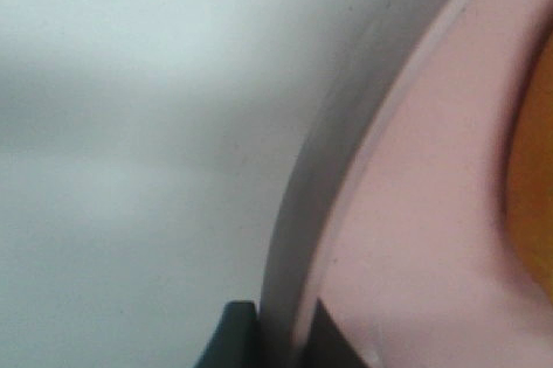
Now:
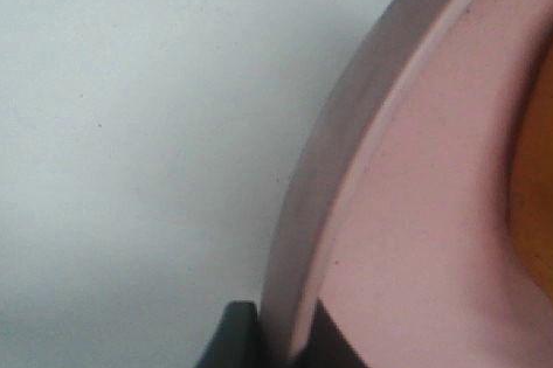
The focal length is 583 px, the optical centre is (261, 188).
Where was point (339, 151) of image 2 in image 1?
moved
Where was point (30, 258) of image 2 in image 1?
hidden
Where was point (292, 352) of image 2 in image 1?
moved
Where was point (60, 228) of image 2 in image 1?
hidden
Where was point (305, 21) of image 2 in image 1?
out of view
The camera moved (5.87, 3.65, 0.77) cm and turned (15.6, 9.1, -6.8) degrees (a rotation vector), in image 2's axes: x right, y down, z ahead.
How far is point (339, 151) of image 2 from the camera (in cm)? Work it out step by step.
In image 1: it moved, so can't triangulate
Depth by eye: about 8.9 cm
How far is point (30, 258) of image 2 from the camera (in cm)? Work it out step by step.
In image 1: hidden, so can't triangulate
Depth by eye: about 18.6 cm
